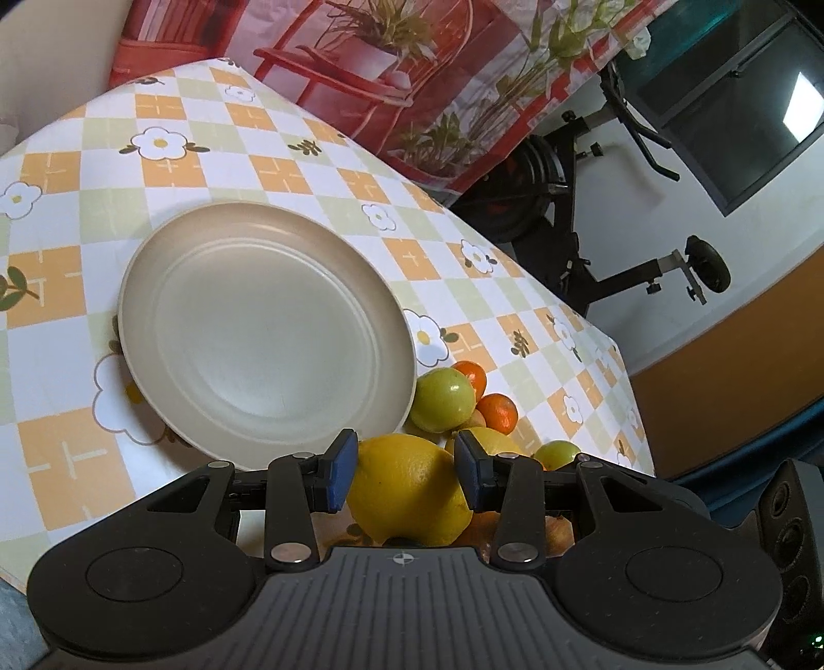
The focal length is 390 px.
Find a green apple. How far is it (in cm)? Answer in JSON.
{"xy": [444, 400], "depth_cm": 25.5}
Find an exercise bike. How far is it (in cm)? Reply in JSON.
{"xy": [564, 185], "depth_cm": 122.0}
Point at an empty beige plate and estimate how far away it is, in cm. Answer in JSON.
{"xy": [258, 330], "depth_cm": 23.4}
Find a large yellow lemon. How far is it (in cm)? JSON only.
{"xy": [407, 490], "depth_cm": 14.6}
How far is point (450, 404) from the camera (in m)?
0.255
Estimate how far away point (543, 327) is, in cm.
50.9
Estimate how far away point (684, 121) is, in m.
1.125
